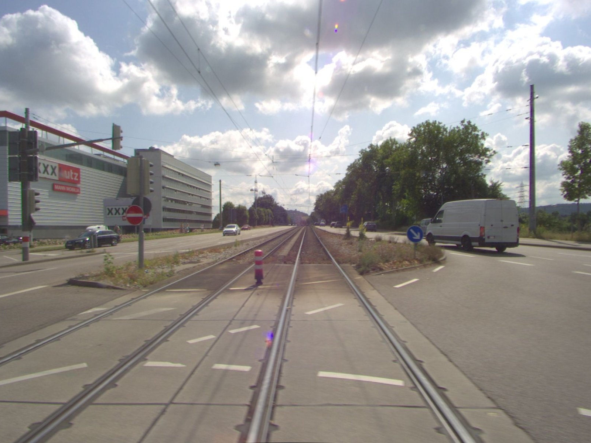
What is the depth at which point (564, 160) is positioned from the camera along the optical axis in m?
28.0

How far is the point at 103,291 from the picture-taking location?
26.5 ft

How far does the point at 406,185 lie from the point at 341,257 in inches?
1437

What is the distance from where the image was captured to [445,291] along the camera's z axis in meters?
7.90

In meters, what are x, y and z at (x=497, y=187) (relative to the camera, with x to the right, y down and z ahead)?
(23.75, -3.83, 43.33)

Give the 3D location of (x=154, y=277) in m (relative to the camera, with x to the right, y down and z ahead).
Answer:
(-3.87, 1.47, 9.83)

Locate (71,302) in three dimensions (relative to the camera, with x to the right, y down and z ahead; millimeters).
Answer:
(-4350, 1515, 6883)

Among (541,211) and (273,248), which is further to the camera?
(541,211)

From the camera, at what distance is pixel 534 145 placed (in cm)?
3089

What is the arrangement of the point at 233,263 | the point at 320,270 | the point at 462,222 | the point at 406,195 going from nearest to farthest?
1. the point at 320,270
2. the point at 233,263
3. the point at 462,222
4. the point at 406,195

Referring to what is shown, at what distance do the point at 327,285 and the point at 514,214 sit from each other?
12714 mm

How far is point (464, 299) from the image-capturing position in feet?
23.3

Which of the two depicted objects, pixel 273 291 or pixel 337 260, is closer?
pixel 273 291

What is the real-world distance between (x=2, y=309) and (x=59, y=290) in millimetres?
1691

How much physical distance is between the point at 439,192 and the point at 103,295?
40885mm

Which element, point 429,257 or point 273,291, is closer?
point 273,291

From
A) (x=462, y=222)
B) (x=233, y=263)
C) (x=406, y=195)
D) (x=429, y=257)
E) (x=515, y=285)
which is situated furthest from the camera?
(x=406, y=195)

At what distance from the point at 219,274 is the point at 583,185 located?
28486 millimetres

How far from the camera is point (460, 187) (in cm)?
4126

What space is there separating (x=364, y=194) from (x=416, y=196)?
104ft

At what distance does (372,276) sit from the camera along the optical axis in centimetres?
999

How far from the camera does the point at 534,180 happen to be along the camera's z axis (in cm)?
3079

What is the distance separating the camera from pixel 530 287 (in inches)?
335
